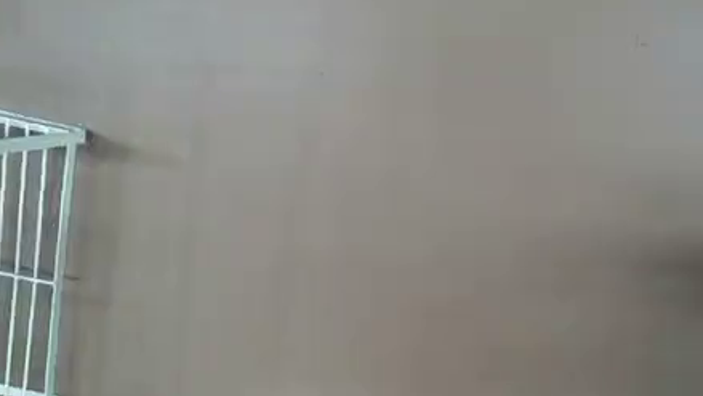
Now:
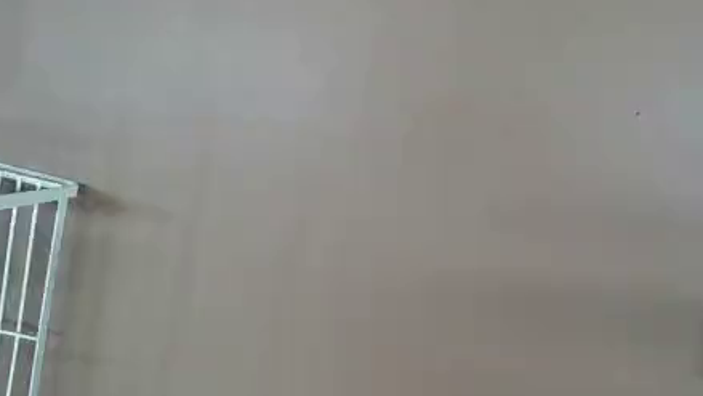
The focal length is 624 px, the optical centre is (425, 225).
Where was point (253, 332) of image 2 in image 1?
[263, 274]
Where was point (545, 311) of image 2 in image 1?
[551, 248]
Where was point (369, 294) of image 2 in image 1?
[375, 233]
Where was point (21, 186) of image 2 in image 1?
[30, 133]
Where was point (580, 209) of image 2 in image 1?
[585, 144]
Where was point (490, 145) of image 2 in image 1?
[494, 80]
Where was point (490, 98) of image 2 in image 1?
[493, 32]
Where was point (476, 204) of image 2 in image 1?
[480, 141]
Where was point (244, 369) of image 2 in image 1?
[255, 310]
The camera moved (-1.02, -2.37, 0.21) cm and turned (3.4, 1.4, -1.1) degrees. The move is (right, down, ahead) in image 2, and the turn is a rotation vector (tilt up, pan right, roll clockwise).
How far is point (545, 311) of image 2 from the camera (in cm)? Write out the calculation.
Match in image 1: (551, 248)
Lens distortion: small
Without the rotation = (551, 248) rotated by (-3.4, -1.4, 1.1) degrees = (535, 287)
Parallax in y = 287 − 311 = -24 px
Pixels from centre = 287 − 225 = 62 px
Depth = (focal length × move down − pixels from centre × move ahead) ÷ parallax = (624 × (-2.37) − 62 × 0.21) ÷ (-24) = (-1478.88 − 13.02) ÷ (-24) = -1491.9 ÷ (-24) = 62.2 cm
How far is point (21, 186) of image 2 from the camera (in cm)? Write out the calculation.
Match in image 1: (30, 133)
Lens distortion: small
Without the rotation = (30, 133) rotated by (-3.4, -1.4, 1.1) degrees = (13, 162)
Parallax in y = 162 − 186 = -24 px
Pixels from centre = 162 − 225 = -63 px
Depth = (focal length × move down − pixels from centre × move ahead) ÷ parallax = (624 × (-2.37) − (-63) × 0.21) ÷ (-24) = (-1478.88 − (-13.23)) ÷ (-24) = -1465.65 ÷ (-24) = 61.1 cm
